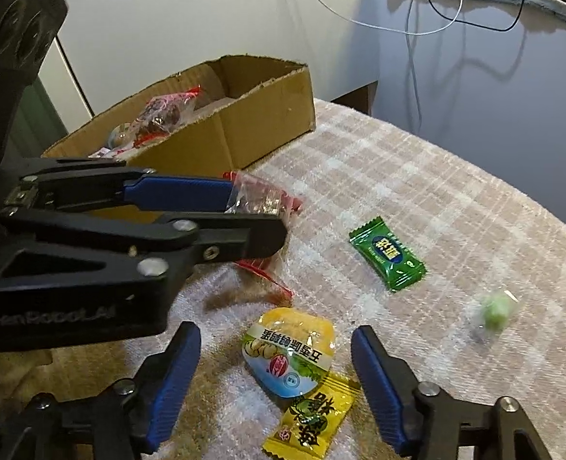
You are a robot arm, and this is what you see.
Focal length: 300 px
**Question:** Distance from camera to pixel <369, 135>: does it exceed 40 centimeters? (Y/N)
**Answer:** N.

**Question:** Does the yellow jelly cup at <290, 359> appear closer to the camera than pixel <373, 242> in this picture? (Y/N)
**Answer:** Y.

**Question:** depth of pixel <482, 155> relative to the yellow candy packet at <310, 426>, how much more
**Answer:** About 45.1 centimeters.

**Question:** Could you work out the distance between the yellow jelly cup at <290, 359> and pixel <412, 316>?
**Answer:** About 6.9 centimeters.

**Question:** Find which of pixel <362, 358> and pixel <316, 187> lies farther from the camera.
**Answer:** Pixel <316, 187>.

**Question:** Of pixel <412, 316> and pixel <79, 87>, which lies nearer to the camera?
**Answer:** Pixel <412, 316>.

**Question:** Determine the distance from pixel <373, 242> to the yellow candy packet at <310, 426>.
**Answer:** About 10.8 centimeters.

